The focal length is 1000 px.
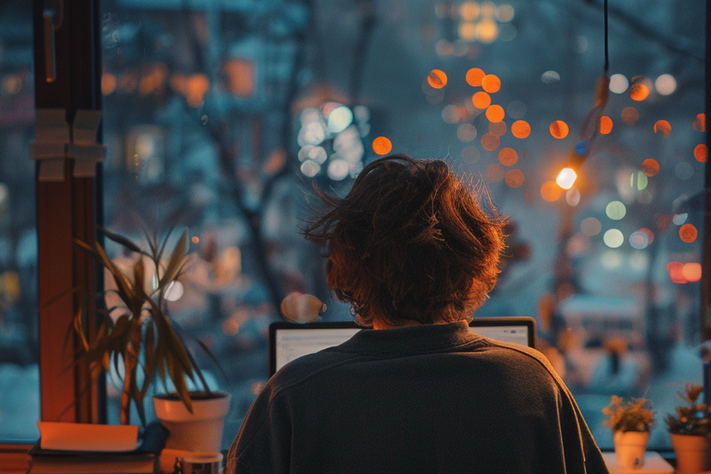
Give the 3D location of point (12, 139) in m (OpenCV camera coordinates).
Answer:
(-0.89, -0.25, 2.64)

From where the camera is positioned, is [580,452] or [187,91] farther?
[187,91]

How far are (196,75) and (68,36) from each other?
13.2 inches

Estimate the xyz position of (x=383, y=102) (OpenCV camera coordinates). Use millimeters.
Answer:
(74, -356, 2636)

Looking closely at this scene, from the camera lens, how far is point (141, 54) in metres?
2.63

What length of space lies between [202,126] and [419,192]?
1.30 meters

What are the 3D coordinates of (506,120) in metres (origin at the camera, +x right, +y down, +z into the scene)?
(0.40, -0.31, 2.63)

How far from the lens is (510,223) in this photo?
2.63 metres

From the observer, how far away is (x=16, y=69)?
2631 mm

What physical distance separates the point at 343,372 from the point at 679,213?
61.1 inches

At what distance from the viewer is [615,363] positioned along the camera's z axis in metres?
2.65

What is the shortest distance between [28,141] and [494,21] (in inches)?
49.6

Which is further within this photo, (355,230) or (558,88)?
(558,88)

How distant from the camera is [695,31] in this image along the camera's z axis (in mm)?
2607

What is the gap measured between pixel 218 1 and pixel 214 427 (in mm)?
1093

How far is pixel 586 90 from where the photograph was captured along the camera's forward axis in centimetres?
262

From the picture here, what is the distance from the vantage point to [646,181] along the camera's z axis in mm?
2628

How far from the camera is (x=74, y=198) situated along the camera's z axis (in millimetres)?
2629

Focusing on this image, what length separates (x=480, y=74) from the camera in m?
2.63

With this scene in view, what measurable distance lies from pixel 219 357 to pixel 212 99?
68 cm
